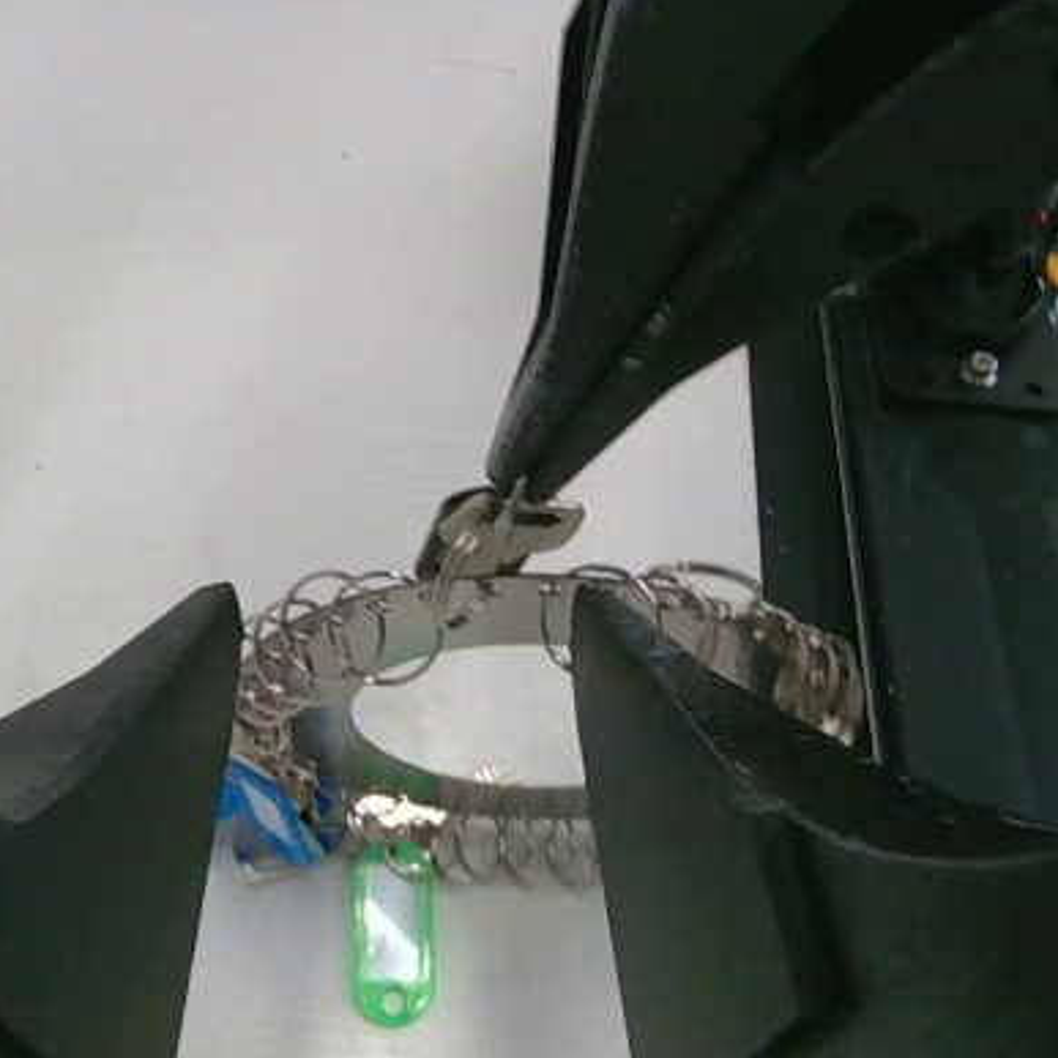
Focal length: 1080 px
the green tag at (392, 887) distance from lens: 301 mm.
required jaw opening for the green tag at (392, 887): 22 mm.
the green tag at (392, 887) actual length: 46 mm.
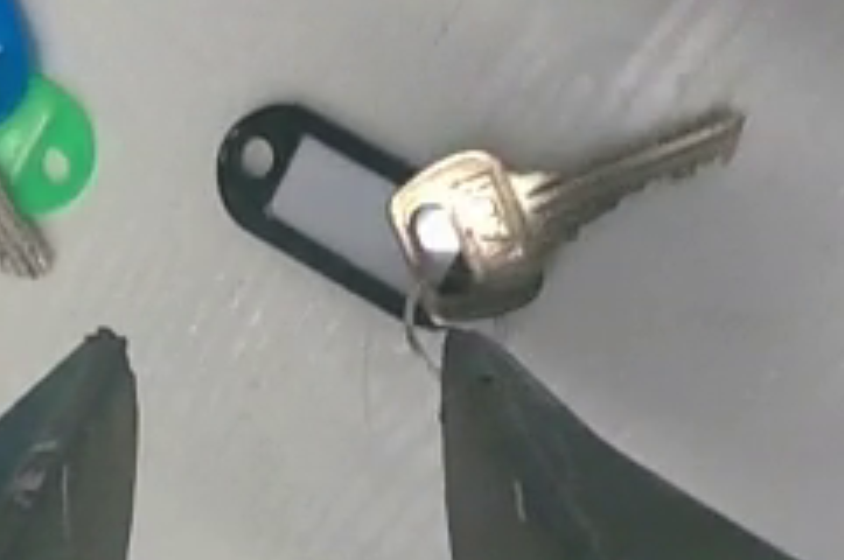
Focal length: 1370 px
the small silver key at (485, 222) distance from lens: 206 mm.
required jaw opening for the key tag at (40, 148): 19 mm.
